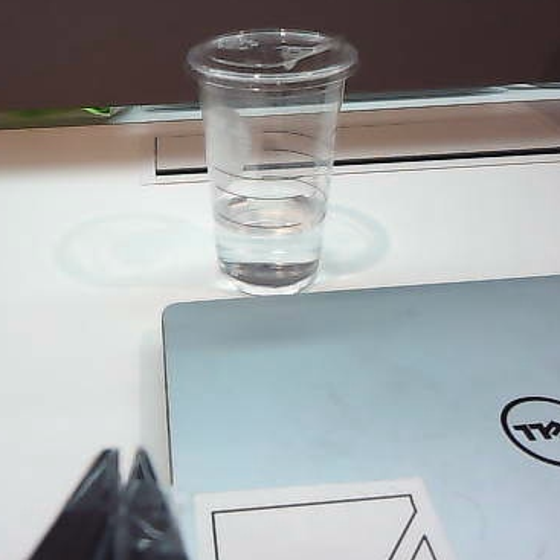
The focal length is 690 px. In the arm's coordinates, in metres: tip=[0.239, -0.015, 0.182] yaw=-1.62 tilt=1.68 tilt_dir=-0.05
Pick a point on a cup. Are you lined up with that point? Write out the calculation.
Cup: at (270, 159)
Going straight down, the gripper lands: below the picture
Offset right in the picture ~ 0.046 m
Offset up in the picture ~ 0.284 m
Picture right, in the arm's axes = (cos(yaw), sin(yaw)) = (cos(-1.62), sin(-1.62)) = (-0.049, -0.999)
Picture up, in the arm's axes = (-sin(yaw), cos(yaw)) = (0.999, -0.049)
Move = offset right * picture right + offset up * picture up = 0.046 * (-0.049, -0.999) + 0.284 * (0.999, -0.049) = (0.281, -0.060) m
Goal = tip + move = (0.239, -0.015) + (0.281, -0.060) = (0.520, -0.075) m
Length of the move = sqrt(0.281**2 + (-0.060)**2) = 0.287 m
Lined up (within 0.02 m)? 0.287 >= 0.02, so no
